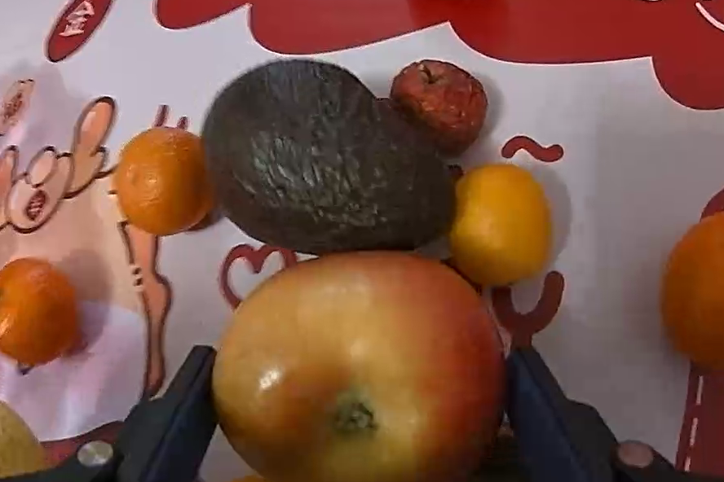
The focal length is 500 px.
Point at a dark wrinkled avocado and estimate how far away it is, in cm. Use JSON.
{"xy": [318, 159], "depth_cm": 12.8}
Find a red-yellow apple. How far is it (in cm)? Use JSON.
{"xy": [359, 379], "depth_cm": 9.5}
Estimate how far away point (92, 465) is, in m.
0.069
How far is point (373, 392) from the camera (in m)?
0.095
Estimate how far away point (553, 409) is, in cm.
8.6
